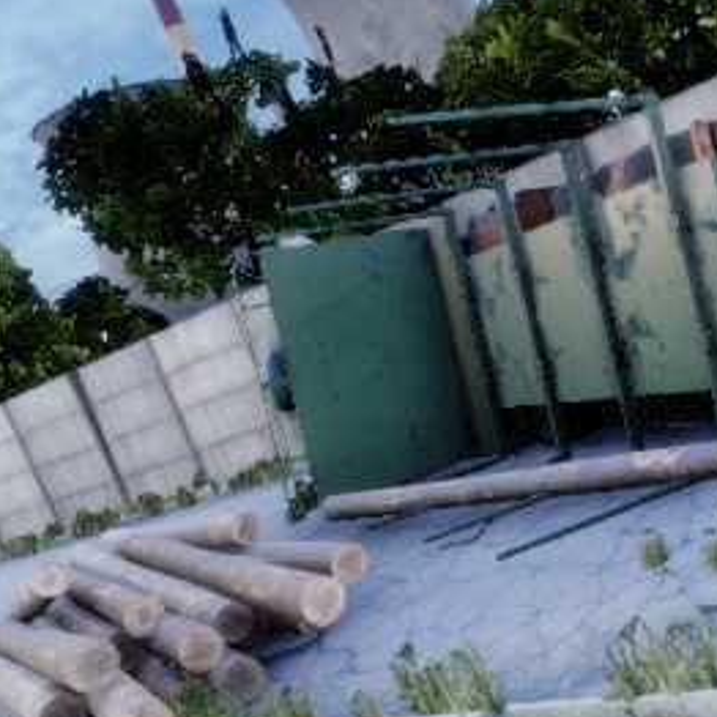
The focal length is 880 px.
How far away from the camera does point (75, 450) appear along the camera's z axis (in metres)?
24.0

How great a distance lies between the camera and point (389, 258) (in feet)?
39.6

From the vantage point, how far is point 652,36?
46.8 feet

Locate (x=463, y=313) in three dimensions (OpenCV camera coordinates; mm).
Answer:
(1481, -622, 11772)

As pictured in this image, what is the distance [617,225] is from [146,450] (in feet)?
53.7

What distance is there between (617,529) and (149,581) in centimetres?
501

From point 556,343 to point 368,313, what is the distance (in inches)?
119

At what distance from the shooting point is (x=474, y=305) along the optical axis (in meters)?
11.4

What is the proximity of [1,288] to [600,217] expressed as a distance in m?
23.6

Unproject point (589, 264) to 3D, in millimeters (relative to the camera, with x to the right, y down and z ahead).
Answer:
(2368, -966, 8589)

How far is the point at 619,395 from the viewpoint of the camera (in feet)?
28.2

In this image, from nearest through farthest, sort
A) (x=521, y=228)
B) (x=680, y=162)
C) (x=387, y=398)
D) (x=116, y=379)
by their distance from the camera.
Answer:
(x=680, y=162) < (x=521, y=228) < (x=387, y=398) < (x=116, y=379)

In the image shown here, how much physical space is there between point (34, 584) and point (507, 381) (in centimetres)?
547

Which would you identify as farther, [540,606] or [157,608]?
[157,608]

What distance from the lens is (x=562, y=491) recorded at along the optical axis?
8105 millimetres

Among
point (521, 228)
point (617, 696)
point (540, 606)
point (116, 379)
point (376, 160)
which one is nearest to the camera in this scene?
point (617, 696)

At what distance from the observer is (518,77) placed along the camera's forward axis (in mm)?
15024

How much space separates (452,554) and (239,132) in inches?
766

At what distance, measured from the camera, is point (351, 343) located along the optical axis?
11.8m

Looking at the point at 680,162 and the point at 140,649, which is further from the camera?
the point at 140,649

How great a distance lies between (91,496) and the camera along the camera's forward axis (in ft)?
79.4

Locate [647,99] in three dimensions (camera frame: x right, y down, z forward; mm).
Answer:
(2537, -2283, 7255)

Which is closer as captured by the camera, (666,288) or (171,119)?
(666,288)
